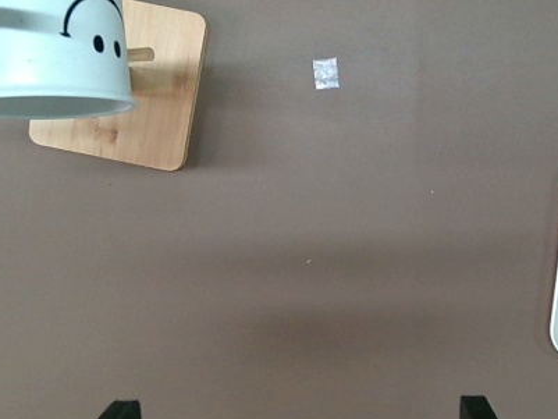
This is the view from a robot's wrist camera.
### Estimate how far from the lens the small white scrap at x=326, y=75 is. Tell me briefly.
Approximately 546 mm.

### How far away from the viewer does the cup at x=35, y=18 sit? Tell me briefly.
It's roughly 281 mm from the lens.

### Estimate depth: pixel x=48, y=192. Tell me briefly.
597 mm.

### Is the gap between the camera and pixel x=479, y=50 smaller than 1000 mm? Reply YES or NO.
YES

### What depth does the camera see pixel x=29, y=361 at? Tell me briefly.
Pixel x=29, y=361 sits about 622 mm away.

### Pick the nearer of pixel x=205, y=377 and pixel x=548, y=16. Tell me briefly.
That's pixel x=548, y=16.

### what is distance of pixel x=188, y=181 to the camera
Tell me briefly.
I'd say 577 mm.

